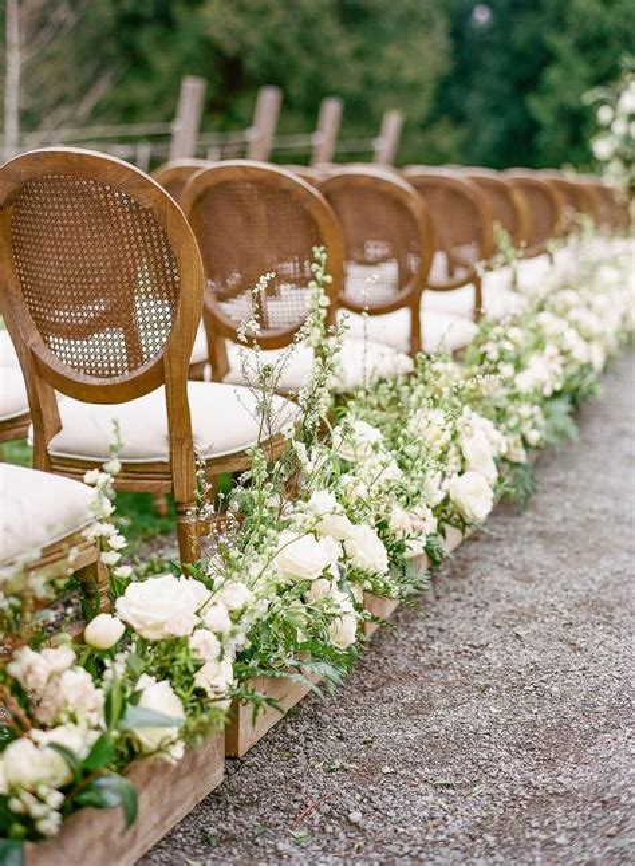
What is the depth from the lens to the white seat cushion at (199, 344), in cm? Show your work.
Edges: (202, 319), (193, 364)
Actual size parallel to the image plane ~ 14.4 cm
Apparent size = sqrt((202 - 193)**2 + (364 - 319)**2) = 46 px
Focal length ~ 1110 px
Distance = focal length * actual size / apparent size = 1110 * 14.4 / 46 = 347.5 cm
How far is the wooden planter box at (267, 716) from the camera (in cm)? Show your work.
Edges: (227, 756), (314, 674)
Actual size parallel to the image plane ~ 24.2 cm
Apparent size = sqrt((314 - 227)**2 + (756 - 674)**2) = 120 px
Distance = focal length * actual size / apparent size = 1110 * 24.2 / 120 = 223.8 cm
